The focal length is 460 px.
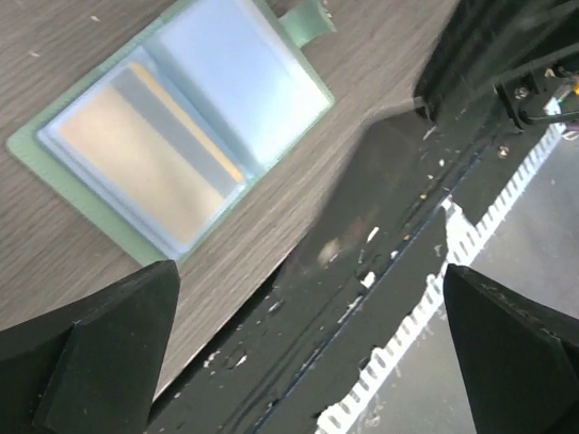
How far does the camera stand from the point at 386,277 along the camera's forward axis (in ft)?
1.132

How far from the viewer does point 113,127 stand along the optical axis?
23.8cm

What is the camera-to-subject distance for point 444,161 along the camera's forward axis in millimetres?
369

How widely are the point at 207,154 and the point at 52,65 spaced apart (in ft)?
0.281

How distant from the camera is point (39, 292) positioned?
0.773 ft

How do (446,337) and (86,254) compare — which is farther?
(446,337)

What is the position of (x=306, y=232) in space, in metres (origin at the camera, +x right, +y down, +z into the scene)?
(0.012, 0.011, 0.310)

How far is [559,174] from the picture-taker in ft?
1.479

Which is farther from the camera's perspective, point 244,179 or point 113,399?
point 244,179

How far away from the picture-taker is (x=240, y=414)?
0.966 ft

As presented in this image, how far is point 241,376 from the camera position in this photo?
0.294m

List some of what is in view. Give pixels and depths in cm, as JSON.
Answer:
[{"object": "orange-tan credit card", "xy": [138, 159], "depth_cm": 24.4}, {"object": "sage-green card holder", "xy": [26, 154], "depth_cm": 22.6}]

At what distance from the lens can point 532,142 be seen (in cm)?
42.1

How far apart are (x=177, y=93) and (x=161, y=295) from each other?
0.145 meters

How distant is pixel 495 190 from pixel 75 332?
0.386 metres

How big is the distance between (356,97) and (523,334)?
10.03 inches

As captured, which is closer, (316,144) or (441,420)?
(316,144)

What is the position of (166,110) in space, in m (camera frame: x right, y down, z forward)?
(-0.065, -0.057, 0.248)
